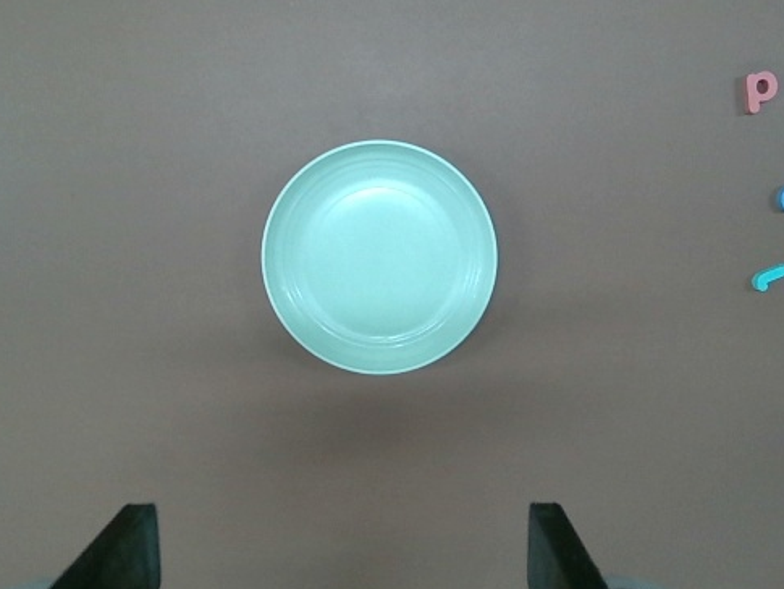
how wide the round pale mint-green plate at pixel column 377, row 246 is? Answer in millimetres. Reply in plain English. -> Best guess: 196 millimetres.
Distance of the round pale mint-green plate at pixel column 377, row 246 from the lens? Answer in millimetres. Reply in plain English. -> I'd say 542 millimetres.
